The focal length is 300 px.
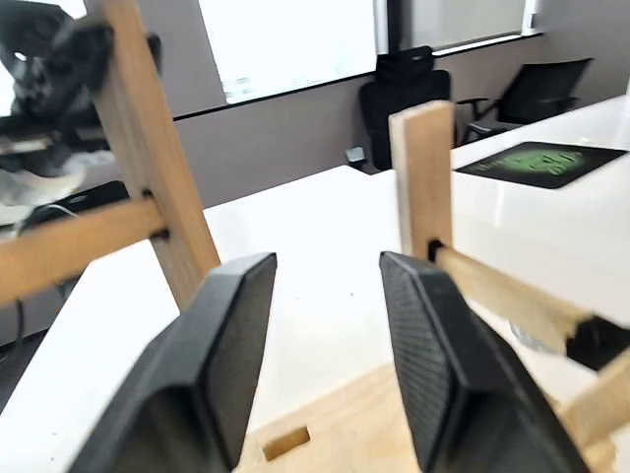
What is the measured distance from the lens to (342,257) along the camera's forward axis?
1.583 feet

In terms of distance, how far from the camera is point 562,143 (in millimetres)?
728

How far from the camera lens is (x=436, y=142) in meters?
0.195

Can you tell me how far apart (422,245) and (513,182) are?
51.3 centimetres

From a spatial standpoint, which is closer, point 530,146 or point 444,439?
point 444,439

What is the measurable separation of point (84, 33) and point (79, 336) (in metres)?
0.459

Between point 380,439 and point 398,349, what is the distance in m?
0.176

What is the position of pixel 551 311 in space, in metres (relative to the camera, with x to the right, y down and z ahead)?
(0.108, 0.029, 0.140)

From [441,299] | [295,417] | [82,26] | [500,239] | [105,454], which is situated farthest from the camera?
[500,239]

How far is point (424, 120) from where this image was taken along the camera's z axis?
0.621ft

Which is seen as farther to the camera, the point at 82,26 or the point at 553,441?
the point at 82,26

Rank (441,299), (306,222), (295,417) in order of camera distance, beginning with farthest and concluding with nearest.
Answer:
(306,222) > (295,417) > (441,299)

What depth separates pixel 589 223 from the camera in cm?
43.4

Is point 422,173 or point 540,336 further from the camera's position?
point 422,173

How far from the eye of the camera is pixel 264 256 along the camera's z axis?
0.293 feet

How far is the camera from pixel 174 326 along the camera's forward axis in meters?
0.063

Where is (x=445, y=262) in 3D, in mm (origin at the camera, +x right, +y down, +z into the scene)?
(84, 8, 202)

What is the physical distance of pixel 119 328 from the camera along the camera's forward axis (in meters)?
0.445

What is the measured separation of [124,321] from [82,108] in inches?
14.91

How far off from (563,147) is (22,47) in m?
0.926

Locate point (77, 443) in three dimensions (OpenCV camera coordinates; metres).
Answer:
(-0.241, 0.191, 0.292)

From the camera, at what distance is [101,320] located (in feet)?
1.544

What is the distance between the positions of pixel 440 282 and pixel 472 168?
74.6 cm
